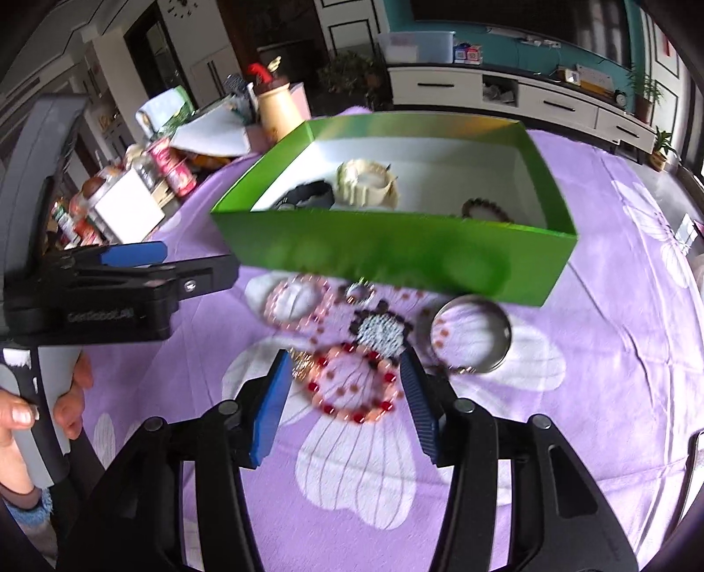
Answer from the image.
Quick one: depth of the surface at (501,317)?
About 17.2 centimeters.
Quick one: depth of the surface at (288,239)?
About 20.2 centimeters.
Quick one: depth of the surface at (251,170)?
About 24.3 centimeters.
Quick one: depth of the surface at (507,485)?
About 10.6 centimeters.
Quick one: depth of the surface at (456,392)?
About 15.1 centimeters.
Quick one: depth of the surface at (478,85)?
About 118.0 centimeters.
